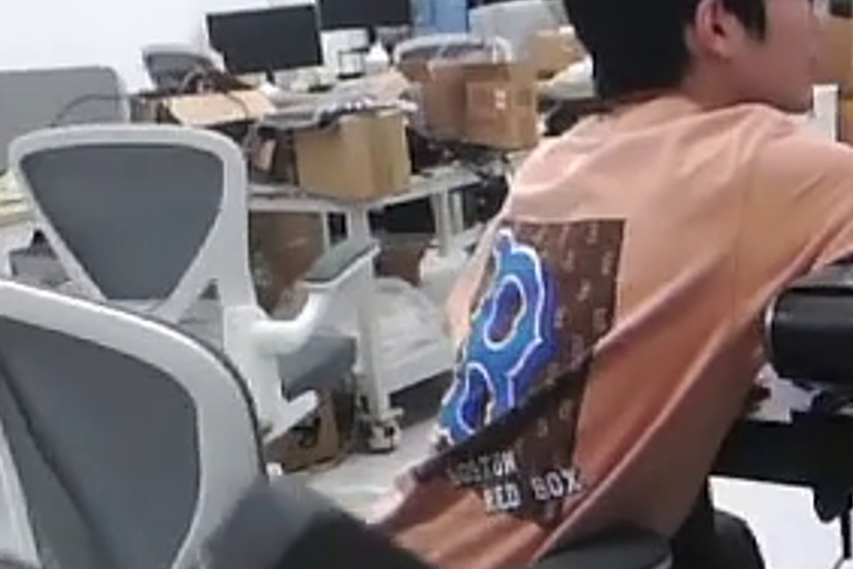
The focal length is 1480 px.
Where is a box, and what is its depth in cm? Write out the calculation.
Location: (355, 158)
Opposite edges: (299, 163), (407, 153)
Size in the image = √((407 - 299)² + (163 - 153)²) = 108 px
True size ≈ 25.9 cm
Distance = focal length × true size / size in the image = 1480 × 25.9 / 108 = 354.9 cm
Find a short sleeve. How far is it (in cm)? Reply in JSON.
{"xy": [827, 204], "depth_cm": 120.7}
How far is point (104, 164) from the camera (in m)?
2.692
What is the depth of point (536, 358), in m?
1.318
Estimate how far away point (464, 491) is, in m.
1.392
